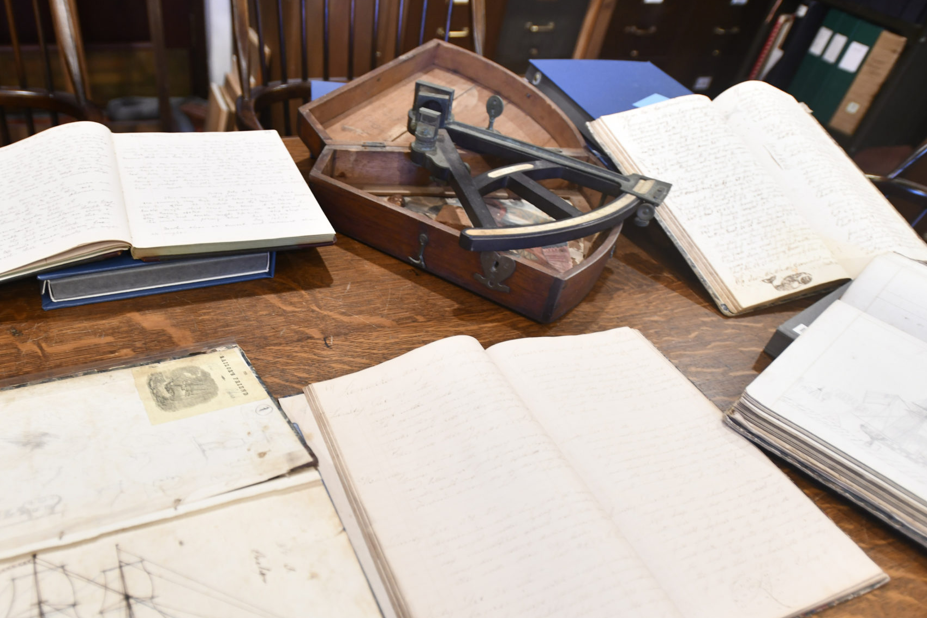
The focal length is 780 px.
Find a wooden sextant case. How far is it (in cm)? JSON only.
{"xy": [392, 177], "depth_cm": 78.7}
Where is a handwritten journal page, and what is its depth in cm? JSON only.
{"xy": [490, 543], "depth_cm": 48.4}
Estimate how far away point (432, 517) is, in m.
0.498
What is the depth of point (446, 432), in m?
0.543
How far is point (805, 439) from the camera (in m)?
0.563
